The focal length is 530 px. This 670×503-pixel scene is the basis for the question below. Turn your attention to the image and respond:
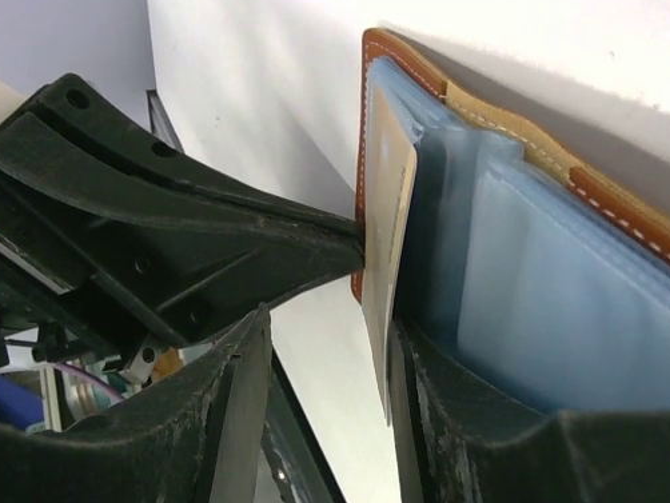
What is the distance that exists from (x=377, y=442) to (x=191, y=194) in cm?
13.6

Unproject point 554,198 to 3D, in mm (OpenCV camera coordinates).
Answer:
(38, -9, 89)

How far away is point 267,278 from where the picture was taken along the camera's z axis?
190mm

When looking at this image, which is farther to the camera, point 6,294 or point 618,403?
point 6,294

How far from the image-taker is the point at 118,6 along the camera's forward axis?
566 mm

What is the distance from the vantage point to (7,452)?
4.0 centimetres

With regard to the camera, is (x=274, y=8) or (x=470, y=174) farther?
(x=274, y=8)

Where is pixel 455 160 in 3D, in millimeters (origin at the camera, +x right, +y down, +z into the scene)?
(25, -19, 107)

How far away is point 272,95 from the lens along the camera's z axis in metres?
0.258

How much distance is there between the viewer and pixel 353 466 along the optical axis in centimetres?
27.0

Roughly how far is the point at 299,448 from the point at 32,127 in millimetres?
279

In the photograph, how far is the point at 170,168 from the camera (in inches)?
7.20

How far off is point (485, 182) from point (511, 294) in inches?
0.87

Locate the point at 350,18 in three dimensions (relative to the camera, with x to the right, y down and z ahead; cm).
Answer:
(0.5, -7.8, 17.4)

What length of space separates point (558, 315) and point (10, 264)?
0.167 m

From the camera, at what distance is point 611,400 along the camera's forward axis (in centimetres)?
8.1

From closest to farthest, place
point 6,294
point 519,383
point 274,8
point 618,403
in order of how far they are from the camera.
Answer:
point 618,403, point 519,383, point 6,294, point 274,8

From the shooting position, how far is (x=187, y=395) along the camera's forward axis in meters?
0.086

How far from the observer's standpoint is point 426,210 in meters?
0.117

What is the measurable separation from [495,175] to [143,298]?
0.137 metres

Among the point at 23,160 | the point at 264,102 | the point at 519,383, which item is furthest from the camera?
the point at 264,102

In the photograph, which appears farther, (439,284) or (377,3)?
(377,3)

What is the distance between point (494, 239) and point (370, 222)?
0.061 metres
